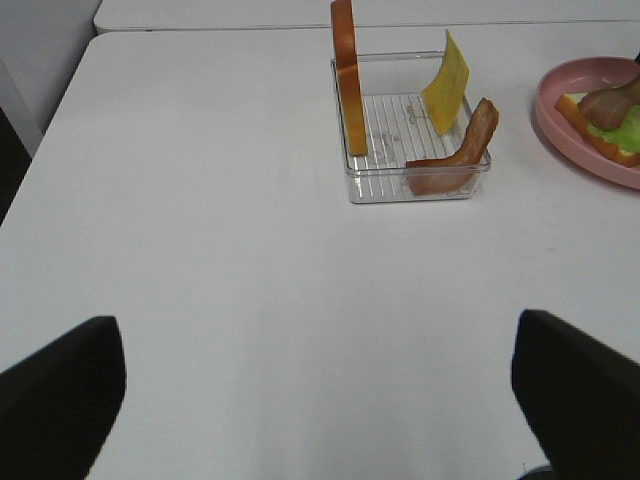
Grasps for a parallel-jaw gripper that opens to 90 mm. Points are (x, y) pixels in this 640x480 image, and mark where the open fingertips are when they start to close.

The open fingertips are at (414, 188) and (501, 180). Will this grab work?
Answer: No

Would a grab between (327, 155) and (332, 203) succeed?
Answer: No

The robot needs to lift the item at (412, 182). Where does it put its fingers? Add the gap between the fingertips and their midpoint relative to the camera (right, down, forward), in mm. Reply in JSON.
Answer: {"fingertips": [[406, 154], [420, 198]], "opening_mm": 61, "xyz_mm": [94, -42, 486]}

